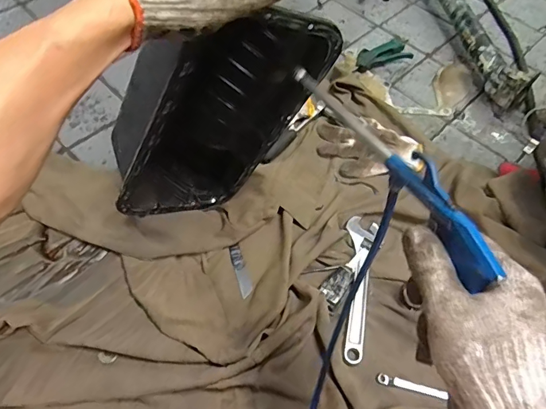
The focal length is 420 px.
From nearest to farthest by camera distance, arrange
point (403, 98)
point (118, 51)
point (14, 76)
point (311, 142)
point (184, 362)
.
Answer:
point (14, 76), point (118, 51), point (184, 362), point (311, 142), point (403, 98)

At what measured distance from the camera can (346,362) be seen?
0.627m

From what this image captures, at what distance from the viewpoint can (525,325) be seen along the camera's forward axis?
262 mm

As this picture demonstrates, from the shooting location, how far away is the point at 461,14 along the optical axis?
0.936 metres

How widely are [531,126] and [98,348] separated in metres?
0.870

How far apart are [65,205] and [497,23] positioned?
1030mm

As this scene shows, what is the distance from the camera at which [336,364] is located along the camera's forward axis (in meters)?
0.619

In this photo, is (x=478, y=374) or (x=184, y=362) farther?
(x=184, y=362)

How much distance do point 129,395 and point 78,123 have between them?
0.532 m

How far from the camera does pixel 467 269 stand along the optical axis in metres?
0.292

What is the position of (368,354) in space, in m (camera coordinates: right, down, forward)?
(0.142, 0.225, 0.633)

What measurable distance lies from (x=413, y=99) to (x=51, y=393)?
2.743 ft

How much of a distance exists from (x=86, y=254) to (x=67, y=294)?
0.235ft

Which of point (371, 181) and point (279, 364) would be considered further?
point (371, 181)

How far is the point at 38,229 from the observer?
0.717 metres

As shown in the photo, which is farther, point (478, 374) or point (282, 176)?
point (282, 176)

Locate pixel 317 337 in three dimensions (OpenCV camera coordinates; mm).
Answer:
(66, 198, 631)

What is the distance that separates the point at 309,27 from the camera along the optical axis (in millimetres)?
461

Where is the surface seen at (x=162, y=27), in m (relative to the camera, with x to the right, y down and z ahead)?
(-0.094, -0.149, 0.358)

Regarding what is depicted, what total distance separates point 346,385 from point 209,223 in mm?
327

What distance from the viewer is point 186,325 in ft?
2.074

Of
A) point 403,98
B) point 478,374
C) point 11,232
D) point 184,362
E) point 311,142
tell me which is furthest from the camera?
point 403,98

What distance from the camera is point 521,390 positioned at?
24.8 centimetres
